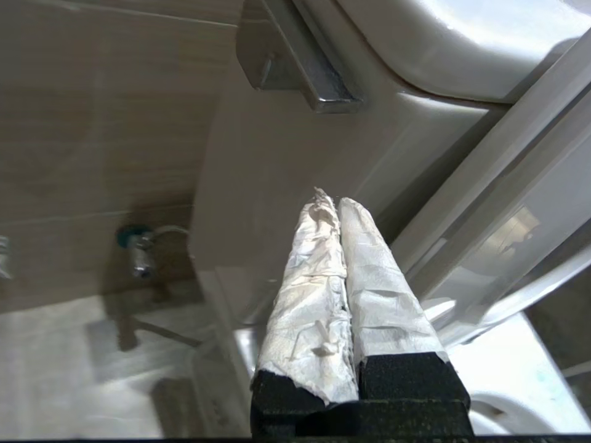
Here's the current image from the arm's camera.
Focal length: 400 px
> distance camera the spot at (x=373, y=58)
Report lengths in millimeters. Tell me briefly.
The camera sees the spot at (x=373, y=58) at a depth of 177 mm.
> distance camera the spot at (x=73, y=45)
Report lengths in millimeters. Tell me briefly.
The camera sees the spot at (x=73, y=45) at a depth of 336 mm.
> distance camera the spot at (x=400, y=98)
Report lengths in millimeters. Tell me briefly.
The camera sees the spot at (x=400, y=98) at a depth of 171 mm.
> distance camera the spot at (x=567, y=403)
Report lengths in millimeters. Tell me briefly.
The camera sees the spot at (x=567, y=403) at a depth of 502 mm.
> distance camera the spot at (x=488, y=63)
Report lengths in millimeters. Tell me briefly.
The camera sees the spot at (x=488, y=63) at a depth of 167 mm.
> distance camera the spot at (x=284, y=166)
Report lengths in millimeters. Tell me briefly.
The camera sees the spot at (x=284, y=166) at a depth of 268 mm.
